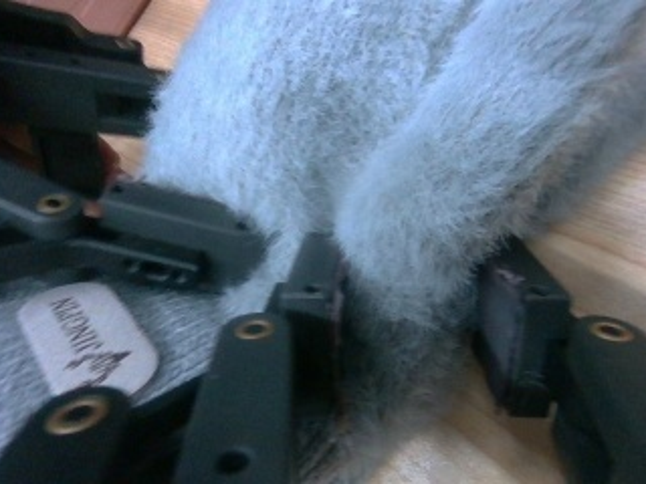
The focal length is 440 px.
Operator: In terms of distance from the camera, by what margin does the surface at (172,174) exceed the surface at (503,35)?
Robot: 27 mm
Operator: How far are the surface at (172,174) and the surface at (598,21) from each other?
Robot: 89 mm
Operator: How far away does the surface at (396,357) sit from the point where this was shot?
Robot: 84 mm
